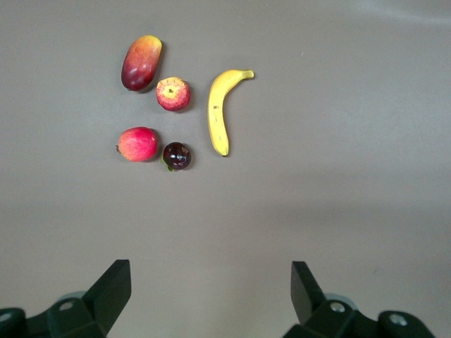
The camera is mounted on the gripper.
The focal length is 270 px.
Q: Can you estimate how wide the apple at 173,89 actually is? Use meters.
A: 0.068 meters
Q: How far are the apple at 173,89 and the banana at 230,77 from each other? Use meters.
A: 0.122 meters
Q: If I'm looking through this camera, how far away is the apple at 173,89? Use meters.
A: 0.545 meters
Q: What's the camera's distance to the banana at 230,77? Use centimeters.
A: 56.9 centimeters
